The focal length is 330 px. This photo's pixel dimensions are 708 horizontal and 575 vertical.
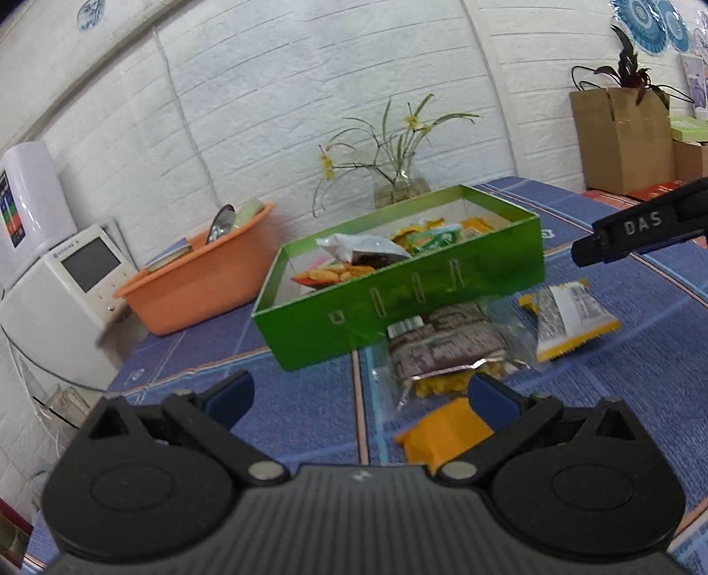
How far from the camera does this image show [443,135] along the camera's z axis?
0.637 m

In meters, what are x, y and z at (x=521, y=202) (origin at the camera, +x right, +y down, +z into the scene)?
(0.269, -0.156, 0.506)

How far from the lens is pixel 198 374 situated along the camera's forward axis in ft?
1.198

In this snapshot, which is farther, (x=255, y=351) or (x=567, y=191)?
(x=567, y=191)

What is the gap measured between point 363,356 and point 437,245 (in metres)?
0.130

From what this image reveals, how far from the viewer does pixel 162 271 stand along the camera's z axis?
428 millimetres

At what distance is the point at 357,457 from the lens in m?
0.202

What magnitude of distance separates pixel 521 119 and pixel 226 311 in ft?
2.421

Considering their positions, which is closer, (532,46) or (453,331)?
(453,331)

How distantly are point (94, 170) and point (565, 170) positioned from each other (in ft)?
3.903

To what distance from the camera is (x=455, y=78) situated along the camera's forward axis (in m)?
0.580

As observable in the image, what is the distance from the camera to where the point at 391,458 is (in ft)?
0.635

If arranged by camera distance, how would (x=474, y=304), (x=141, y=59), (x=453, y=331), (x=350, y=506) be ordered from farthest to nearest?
1. (x=141, y=59)
2. (x=474, y=304)
3. (x=453, y=331)
4. (x=350, y=506)

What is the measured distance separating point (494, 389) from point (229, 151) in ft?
2.277

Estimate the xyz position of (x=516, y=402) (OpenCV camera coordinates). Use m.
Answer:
(0.051, 0.036, 0.098)

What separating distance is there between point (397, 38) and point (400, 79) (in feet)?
0.328

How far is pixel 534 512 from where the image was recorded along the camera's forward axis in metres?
0.042

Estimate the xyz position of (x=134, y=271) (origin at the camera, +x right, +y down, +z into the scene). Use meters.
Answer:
(-0.573, -0.055, 0.675)

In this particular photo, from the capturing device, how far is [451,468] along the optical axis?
60 millimetres

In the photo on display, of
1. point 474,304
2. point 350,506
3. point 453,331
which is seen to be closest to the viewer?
point 350,506

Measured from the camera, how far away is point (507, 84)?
1.907 feet

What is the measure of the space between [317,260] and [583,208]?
0.411m

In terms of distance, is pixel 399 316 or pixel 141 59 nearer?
pixel 399 316
